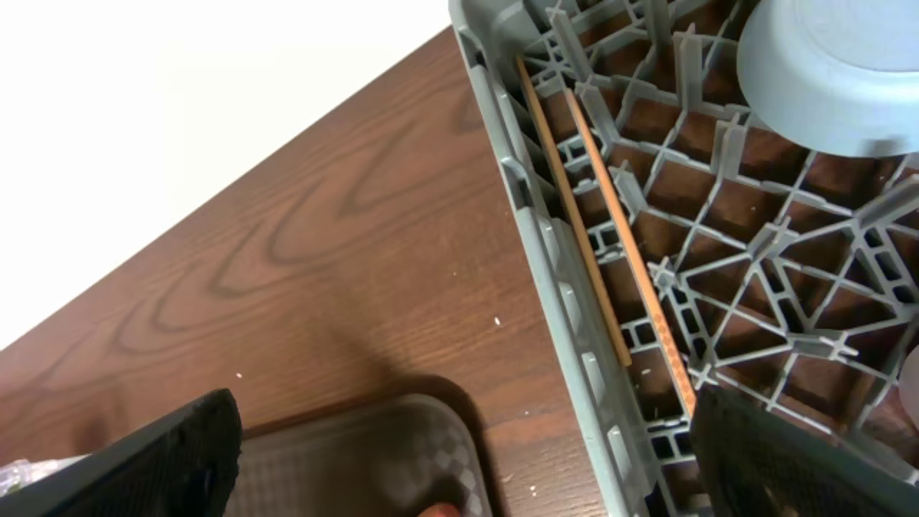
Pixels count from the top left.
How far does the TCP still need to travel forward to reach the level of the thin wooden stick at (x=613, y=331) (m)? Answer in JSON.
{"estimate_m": 0.179}

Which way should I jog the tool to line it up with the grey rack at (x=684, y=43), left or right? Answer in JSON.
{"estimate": "right"}

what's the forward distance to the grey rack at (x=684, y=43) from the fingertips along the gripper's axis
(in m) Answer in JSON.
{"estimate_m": 0.190}

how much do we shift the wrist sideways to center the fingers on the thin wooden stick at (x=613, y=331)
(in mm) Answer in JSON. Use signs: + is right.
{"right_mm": 100}

